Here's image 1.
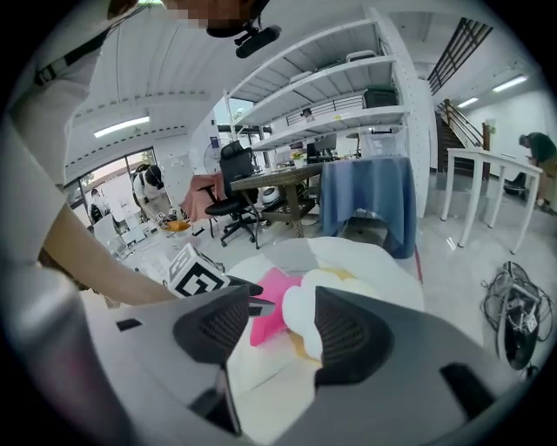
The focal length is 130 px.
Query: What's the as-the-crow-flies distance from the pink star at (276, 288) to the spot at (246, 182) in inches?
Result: 27.5 inches
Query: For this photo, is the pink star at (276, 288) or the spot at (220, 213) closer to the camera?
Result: the pink star at (276, 288)
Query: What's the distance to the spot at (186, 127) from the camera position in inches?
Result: 128.1 inches
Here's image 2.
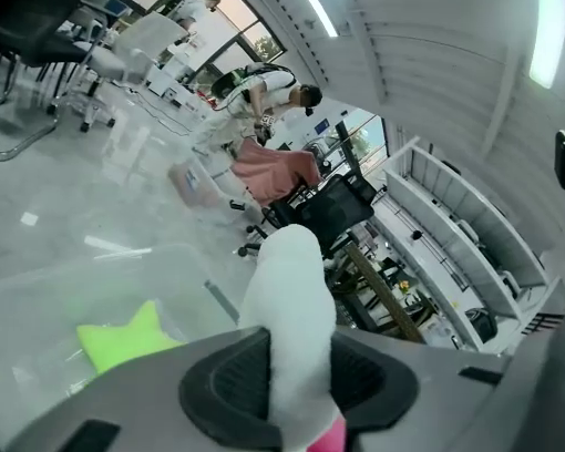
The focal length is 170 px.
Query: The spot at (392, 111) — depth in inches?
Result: 89.7 inches
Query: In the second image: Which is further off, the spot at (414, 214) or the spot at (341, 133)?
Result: the spot at (341, 133)
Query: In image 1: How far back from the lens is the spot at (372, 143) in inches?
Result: 34.5 inches
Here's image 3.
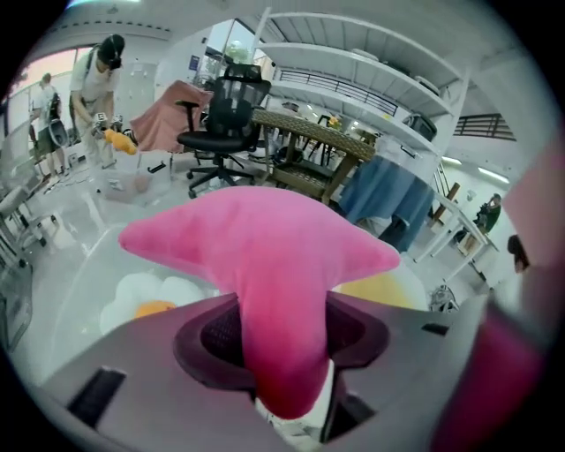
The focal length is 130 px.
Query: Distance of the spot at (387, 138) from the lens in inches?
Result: 36.4 inches
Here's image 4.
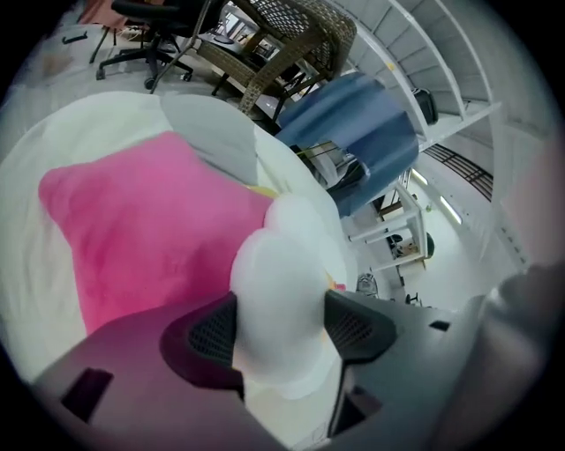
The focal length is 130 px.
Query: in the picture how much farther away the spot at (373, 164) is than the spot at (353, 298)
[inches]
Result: 12.6 inches
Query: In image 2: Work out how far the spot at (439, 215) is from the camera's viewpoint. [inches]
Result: 43.6 inches
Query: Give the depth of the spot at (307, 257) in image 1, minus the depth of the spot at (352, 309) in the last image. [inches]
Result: 25.8 inches
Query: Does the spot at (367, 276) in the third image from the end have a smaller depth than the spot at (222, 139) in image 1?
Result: yep
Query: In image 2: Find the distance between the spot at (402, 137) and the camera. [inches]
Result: 198.0 inches
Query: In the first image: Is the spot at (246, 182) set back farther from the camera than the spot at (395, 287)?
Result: yep
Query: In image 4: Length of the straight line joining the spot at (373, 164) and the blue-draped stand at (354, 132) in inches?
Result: 5.1 inches
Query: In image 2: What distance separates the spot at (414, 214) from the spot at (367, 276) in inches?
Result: 57.7 inches
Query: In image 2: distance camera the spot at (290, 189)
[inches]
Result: 53.0 inches
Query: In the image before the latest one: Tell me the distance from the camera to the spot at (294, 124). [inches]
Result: 20.5 inches
